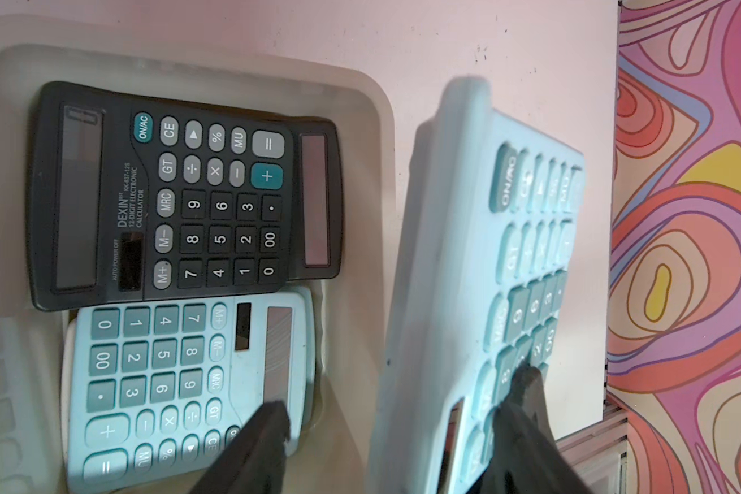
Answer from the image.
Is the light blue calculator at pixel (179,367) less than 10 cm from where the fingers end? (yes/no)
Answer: no
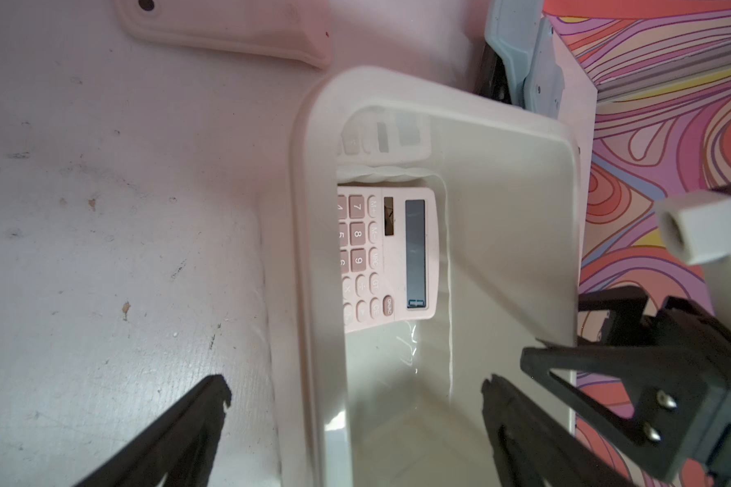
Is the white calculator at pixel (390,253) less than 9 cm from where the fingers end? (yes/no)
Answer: no
